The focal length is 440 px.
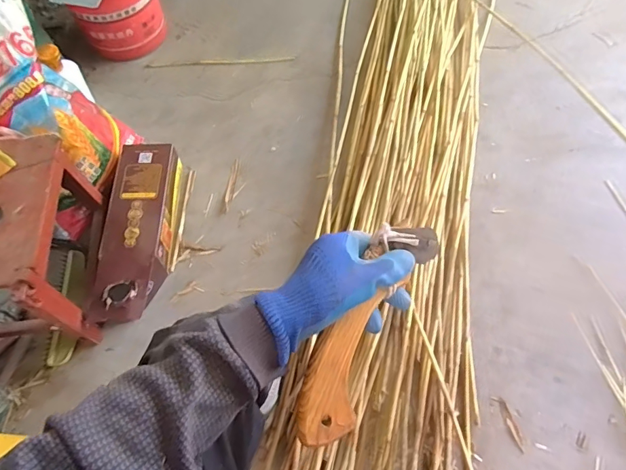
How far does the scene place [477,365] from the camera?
883 mm

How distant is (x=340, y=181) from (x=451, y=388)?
479 mm

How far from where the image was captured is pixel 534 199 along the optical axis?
103.5 cm

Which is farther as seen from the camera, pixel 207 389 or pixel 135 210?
pixel 135 210

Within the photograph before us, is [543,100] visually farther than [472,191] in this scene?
Yes

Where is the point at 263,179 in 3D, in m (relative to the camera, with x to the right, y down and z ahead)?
(-0.120, -0.138, 1.062)

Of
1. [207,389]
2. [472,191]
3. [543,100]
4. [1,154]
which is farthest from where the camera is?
[543,100]

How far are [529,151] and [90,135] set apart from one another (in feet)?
3.388

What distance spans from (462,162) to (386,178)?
0.198 m

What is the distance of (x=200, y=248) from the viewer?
0.989 metres

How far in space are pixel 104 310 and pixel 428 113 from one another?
0.823 m

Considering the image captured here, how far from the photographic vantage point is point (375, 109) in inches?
42.20

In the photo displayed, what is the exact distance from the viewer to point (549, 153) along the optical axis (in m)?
1.081

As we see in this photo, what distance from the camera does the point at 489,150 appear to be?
3.651 feet

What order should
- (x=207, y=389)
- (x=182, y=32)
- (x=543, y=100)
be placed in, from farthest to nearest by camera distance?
1. (x=182, y=32)
2. (x=543, y=100)
3. (x=207, y=389)

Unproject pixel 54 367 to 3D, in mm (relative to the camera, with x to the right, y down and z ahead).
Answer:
(-510, 257, 888)

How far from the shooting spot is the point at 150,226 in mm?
901

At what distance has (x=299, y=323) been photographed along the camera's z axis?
379mm

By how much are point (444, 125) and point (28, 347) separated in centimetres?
100.4

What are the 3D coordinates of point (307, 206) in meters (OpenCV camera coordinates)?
(-0.012, -0.071, 1.037)

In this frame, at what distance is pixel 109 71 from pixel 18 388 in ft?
2.609

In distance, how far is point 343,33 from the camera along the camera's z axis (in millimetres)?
1234

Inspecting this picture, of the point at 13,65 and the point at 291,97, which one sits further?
the point at 291,97
